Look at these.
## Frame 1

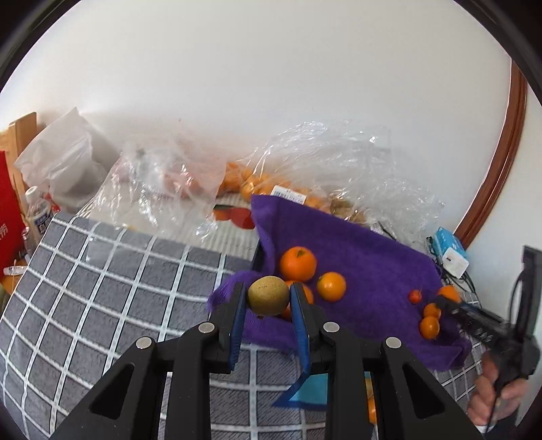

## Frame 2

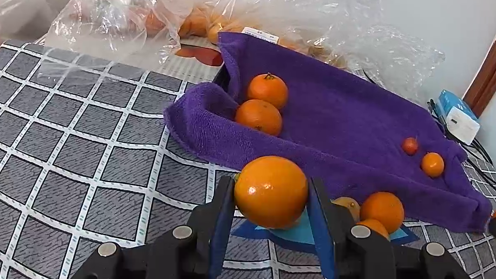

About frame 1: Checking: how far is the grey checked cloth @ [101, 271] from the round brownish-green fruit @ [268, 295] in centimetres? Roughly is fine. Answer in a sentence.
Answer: The estimated distance from the round brownish-green fruit @ [268, 295] to the grey checked cloth @ [101, 271] is 19 centimeters.
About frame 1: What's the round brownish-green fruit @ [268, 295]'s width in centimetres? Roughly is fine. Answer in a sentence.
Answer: Edge to edge, the round brownish-green fruit @ [268, 295] spans 2 centimeters.
